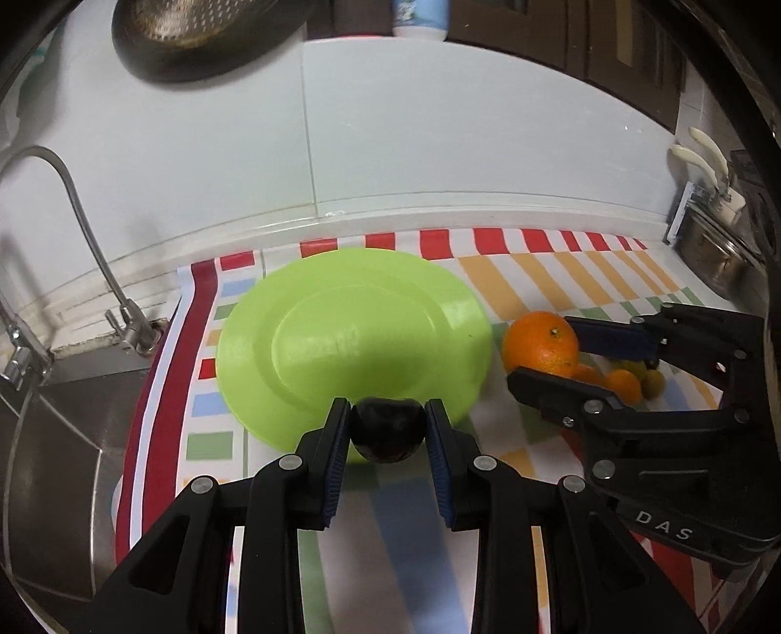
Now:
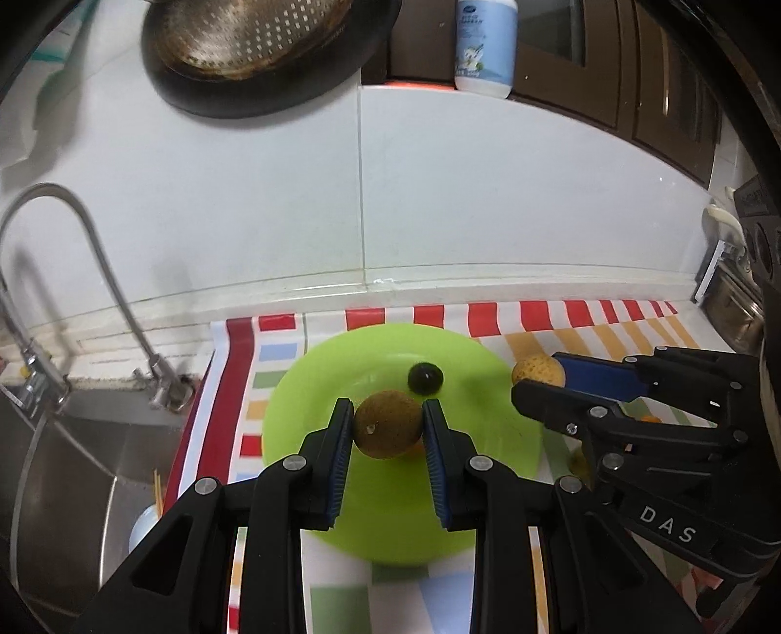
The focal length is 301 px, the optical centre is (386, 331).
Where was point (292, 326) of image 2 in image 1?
[251, 262]
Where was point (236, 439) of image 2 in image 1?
[195, 367]
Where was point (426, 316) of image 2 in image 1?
[378, 243]
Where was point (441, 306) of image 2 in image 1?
[392, 233]
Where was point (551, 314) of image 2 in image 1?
[507, 240]
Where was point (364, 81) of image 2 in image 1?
[308, 38]
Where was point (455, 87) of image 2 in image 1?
[393, 35]
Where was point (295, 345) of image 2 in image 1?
[254, 279]
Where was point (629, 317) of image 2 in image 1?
[593, 247]
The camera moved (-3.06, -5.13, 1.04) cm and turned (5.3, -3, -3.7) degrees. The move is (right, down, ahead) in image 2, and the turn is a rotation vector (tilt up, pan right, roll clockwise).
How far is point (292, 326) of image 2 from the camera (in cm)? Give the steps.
Match in image 1: (251, 262)
Lens distortion: too large to triangulate
Estimated depth ≈ 31.0 cm
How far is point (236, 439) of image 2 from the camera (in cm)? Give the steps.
Match in image 1: (195, 367)
Lens distortion: too large to triangulate
Estimated depth ≈ 22.2 cm
